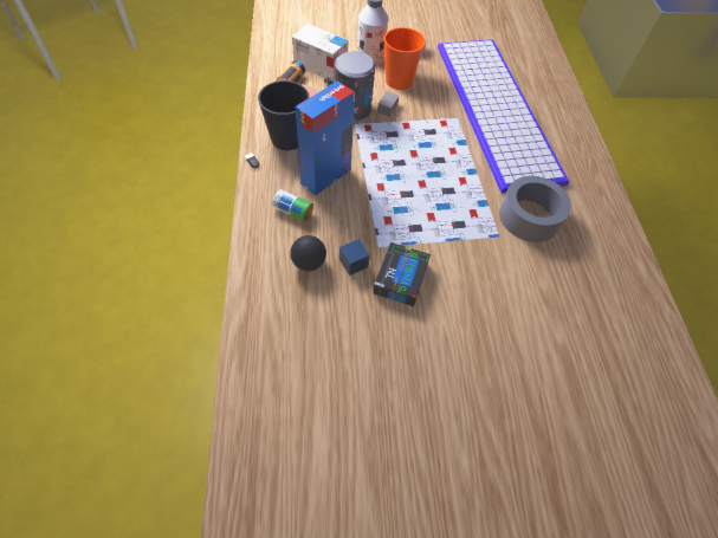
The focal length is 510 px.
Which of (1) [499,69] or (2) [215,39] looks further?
(2) [215,39]

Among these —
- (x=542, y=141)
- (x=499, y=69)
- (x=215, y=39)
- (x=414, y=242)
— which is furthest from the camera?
(x=215, y=39)

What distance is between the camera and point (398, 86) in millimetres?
1055

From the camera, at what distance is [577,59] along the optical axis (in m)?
2.564

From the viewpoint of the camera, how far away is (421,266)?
2.605 ft

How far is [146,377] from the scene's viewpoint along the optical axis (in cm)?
157.9

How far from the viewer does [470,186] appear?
3.042 ft

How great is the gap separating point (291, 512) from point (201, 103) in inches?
79.78

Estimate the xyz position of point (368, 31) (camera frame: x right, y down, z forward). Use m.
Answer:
(0.019, -0.484, 1.032)

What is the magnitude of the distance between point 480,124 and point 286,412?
2.151 ft

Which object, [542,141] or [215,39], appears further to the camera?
[215,39]

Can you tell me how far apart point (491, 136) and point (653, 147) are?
1.671m

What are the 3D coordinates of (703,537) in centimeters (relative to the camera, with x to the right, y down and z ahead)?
(42.7, 33.3, 63.4)

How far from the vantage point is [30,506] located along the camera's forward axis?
1.375 metres

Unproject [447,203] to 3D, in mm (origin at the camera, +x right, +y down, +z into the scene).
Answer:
(158, -116, 902)

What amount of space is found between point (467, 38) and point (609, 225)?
56.7 centimetres

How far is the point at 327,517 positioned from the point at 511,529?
0.746ft

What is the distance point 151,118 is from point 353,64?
156.5 centimetres

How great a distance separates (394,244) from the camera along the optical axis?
2.672 ft

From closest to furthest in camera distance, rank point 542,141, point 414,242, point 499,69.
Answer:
point 414,242 → point 542,141 → point 499,69

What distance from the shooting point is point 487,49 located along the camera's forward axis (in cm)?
112.9

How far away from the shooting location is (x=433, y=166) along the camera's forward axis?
3.116ft

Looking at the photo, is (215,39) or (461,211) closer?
(461,211)
